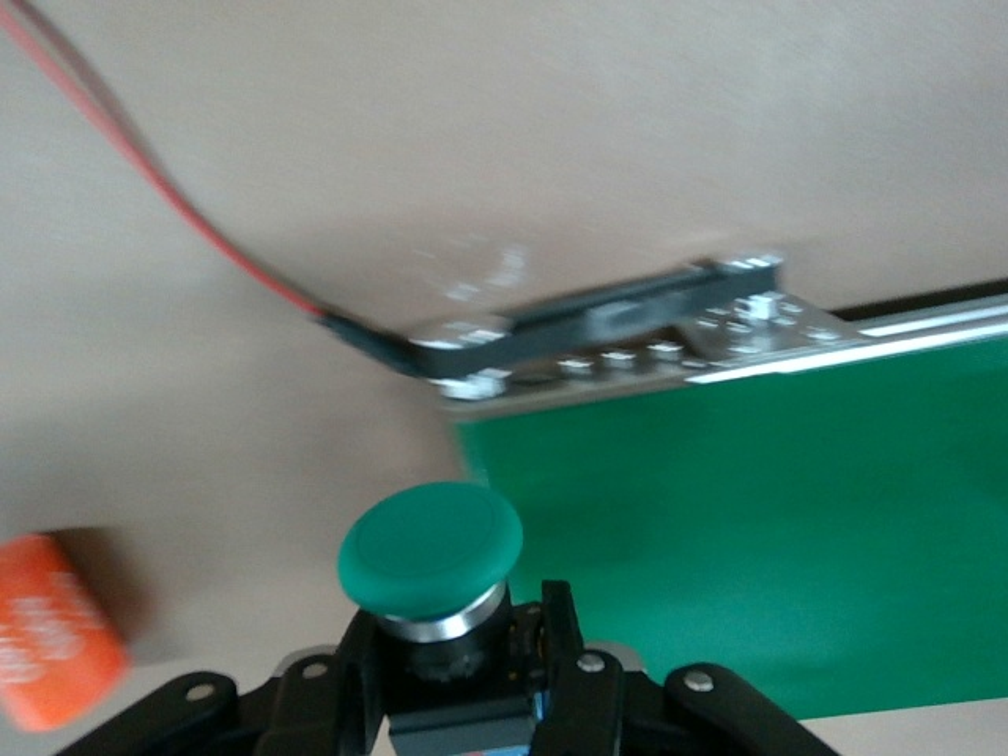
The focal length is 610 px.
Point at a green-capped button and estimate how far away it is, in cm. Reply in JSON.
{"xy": [432, 547], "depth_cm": 13.1}
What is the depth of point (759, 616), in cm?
21.7
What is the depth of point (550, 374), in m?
0.198
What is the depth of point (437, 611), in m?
0.120
